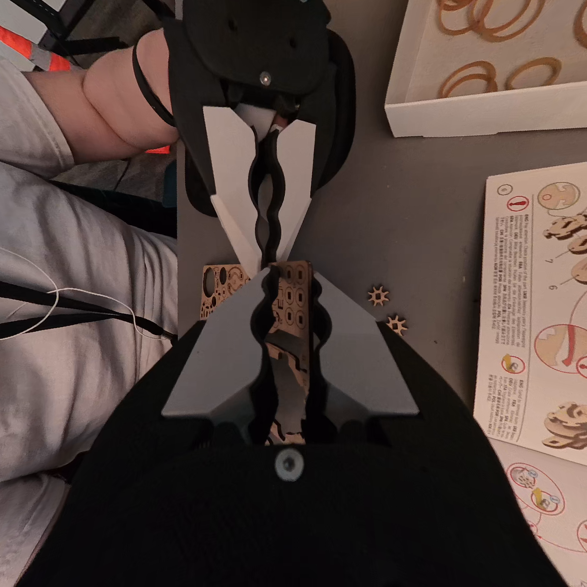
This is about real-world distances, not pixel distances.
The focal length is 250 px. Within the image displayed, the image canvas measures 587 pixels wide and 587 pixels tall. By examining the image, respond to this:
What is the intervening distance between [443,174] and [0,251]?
0.400 m

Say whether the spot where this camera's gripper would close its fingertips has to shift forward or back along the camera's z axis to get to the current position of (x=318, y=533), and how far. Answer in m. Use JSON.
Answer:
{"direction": "back", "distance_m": 0.112}

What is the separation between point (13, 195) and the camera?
0.266 metres

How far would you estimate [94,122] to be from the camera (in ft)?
1.005

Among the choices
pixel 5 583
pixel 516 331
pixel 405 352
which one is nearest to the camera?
pixel 405 352

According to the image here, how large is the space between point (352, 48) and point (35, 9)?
1.915 metres

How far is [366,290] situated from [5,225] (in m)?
0.364

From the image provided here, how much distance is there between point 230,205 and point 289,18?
9.4 cm

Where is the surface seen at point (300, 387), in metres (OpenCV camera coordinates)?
(0.006, 0.079, 0.206)

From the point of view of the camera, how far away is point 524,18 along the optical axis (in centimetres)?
13.3

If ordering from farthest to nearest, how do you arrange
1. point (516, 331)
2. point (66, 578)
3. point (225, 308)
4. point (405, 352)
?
point (516, 331) > point (225, 308) > point (405, 352) > point (66, 578)

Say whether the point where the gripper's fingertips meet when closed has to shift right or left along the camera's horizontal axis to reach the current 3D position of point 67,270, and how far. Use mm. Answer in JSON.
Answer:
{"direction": "left", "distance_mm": 262}

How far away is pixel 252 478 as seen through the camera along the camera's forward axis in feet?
0.158

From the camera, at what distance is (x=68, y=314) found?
27.7cm

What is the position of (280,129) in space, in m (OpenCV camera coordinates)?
(-0.008, -0.099, 0.148)

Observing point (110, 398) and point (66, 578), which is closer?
point (66, 578)

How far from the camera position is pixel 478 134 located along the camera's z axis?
0.144 m

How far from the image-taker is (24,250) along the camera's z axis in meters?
0.260

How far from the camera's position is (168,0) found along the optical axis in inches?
61.78

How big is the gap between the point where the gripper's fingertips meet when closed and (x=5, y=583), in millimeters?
333

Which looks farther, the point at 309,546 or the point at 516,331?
the point at 516,331

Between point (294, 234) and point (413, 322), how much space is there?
0.097 meters

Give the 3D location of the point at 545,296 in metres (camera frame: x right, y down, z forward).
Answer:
(0.123, 0.001, 0.120)

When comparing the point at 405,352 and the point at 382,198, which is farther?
the point at 382,198

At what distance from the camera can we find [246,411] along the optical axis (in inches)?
2.76

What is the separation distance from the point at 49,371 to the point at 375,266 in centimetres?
34.9

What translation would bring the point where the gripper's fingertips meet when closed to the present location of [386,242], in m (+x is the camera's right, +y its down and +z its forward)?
(0.067, -0.022, 0.019)
